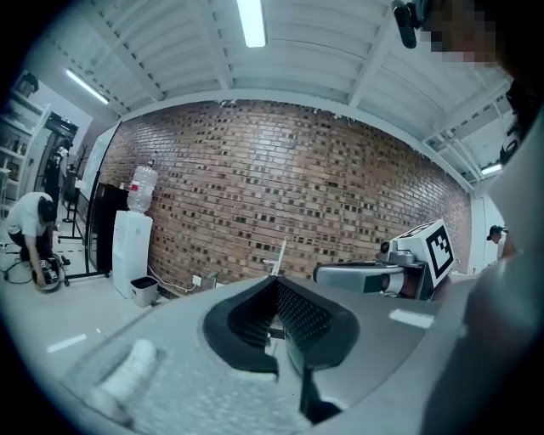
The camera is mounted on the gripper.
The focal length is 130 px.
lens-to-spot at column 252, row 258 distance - 42 inches
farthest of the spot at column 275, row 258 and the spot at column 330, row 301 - the spot at column 275, row 258
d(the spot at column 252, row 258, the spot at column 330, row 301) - 42 inches
